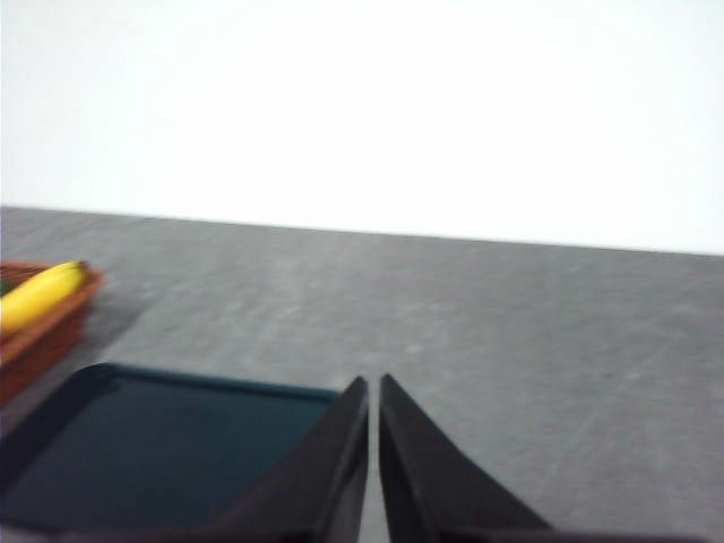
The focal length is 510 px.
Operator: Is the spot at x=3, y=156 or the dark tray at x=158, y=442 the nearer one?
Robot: the dark tray at x=158, y=442
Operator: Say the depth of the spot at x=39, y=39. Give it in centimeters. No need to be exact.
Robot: 72 centimeters
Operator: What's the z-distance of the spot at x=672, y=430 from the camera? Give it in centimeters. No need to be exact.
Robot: 42 centimeters
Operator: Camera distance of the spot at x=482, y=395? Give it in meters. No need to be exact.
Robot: 0.46 meters
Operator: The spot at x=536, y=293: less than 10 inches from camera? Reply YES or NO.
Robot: NO
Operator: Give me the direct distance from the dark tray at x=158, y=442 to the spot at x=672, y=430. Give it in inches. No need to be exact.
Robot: 16 inches
